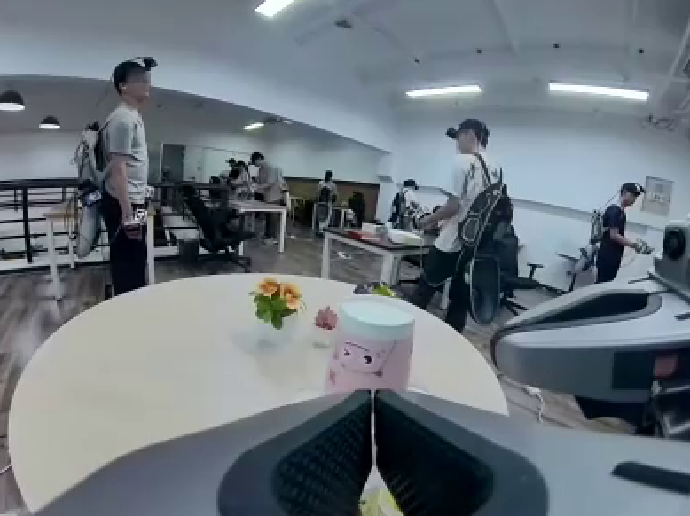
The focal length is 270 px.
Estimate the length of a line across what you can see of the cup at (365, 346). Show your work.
Actual span ≈ 5.3 cm
Edges: (333, 342), (412, 353)
Apparent span = √((412 - 333)² + (353 - 342)²) = 80 px
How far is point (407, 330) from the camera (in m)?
0.169
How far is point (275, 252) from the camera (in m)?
4.025
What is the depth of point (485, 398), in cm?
44.7
